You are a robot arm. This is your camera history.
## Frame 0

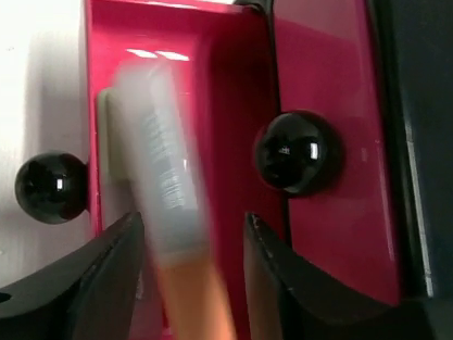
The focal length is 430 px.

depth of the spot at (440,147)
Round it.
13 centimetres
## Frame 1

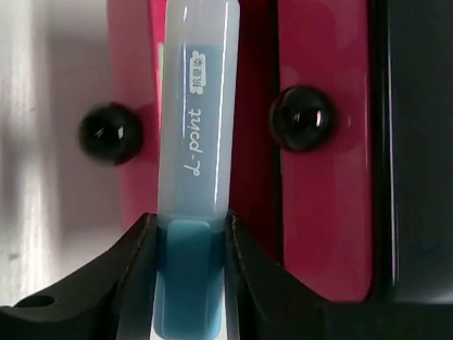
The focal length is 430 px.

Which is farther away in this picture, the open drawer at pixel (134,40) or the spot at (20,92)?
The spot at (20,92)
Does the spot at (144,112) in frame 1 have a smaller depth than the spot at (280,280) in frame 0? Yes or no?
No
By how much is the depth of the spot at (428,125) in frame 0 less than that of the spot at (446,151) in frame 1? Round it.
7 centimetres
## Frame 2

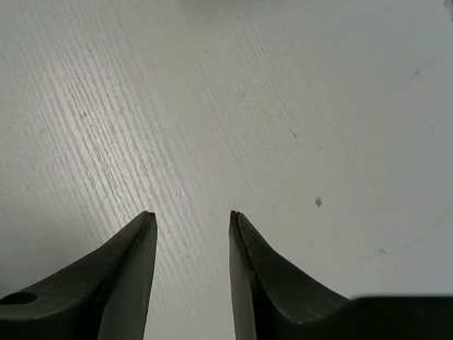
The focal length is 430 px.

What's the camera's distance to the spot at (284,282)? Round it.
9 centimetres
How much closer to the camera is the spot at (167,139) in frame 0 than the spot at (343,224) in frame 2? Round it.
18 centimetres
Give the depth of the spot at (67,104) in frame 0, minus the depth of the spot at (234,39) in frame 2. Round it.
-6 centimetres
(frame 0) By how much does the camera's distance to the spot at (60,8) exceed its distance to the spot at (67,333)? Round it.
20 centimetres
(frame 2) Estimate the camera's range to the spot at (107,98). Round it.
28 centimetres
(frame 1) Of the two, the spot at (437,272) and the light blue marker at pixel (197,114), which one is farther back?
The spot at (437,272)
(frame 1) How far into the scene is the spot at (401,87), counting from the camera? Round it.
18 centimetres
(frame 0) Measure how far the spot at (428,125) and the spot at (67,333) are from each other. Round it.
11 centimetres
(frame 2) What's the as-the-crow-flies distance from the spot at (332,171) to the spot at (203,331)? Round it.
16 centimetres
